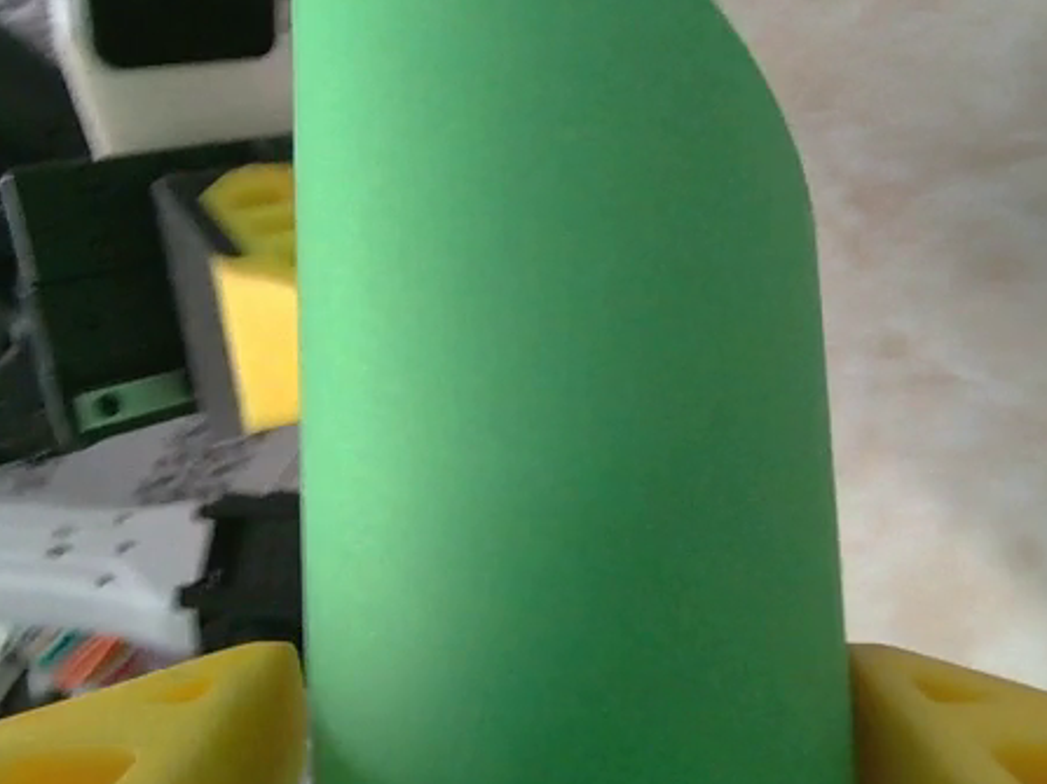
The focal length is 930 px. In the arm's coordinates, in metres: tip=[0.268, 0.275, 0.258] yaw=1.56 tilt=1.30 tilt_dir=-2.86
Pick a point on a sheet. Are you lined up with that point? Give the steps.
Sheet: pixel (560, 427)
Going straight down, the gripper lands at: (566, 690)
Gap right in the image ≈ 0.023 m
Gap up in the image ≈ 0.009 m
Image right, in the arm's axes = (cos(yaw), sin(yaw)) = (cos(1.56), sin(1.56)) = (0.011, 1.000)
Image up, in the arm's axes = (-sin(yaw), cos(yaw)) = (-1.000, 0.011)
Move = gap right · image right + gap up · image up = 0.023 · (0.011, 1.000) + 0.009 · (-1.000, 0.011) = (-0.009, 0.023) m
New position = tip + move = (0.268, 0.275) + (-0.009, 0.023) = (0.259, 0.298) m
Length of the move = √((-0.009)² + 0.023²) = 0.025 m
Lined up (within 0.02 m)? 0.025 ≥ 0.02, so no
